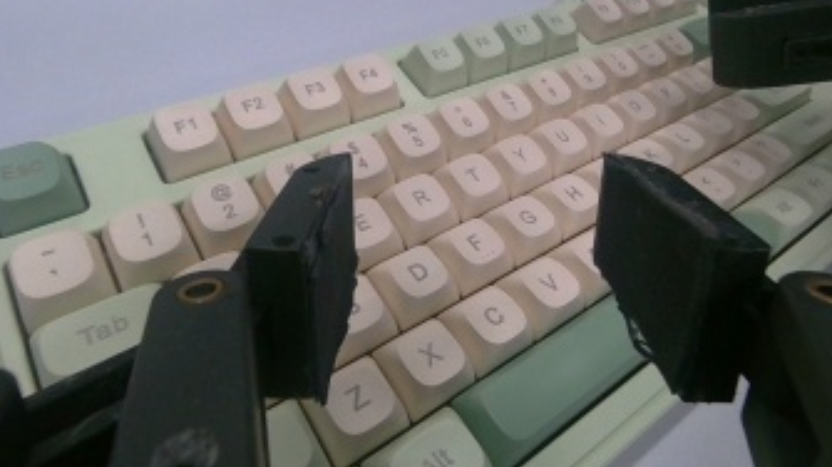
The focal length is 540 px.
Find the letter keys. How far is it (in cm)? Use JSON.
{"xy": [473, 182], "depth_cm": 15.5}
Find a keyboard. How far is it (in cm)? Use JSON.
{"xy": [306, 98], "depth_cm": 15.7}
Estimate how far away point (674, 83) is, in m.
0.207
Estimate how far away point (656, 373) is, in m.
0.135
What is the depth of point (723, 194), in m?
0.171
